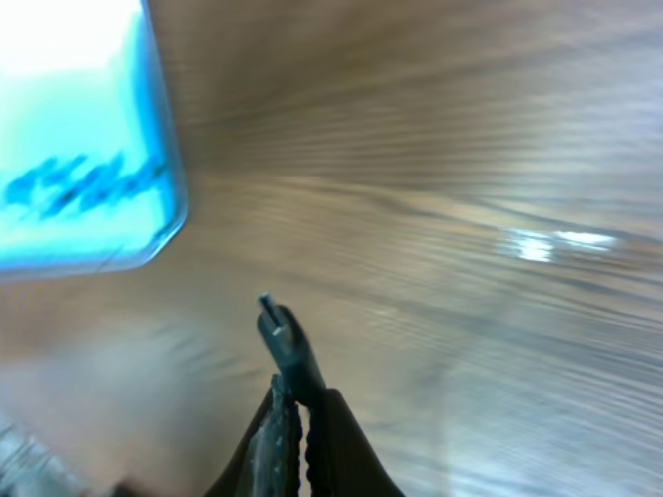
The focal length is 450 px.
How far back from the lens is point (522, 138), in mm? Approximately 254mm.
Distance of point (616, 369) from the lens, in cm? About 24.0cm.
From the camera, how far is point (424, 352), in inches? Somewhere near 11.7in.
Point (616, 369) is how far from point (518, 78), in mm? I get 166mm.
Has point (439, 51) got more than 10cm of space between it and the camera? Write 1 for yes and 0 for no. 1
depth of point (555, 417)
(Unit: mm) Somewhere near 257mm.
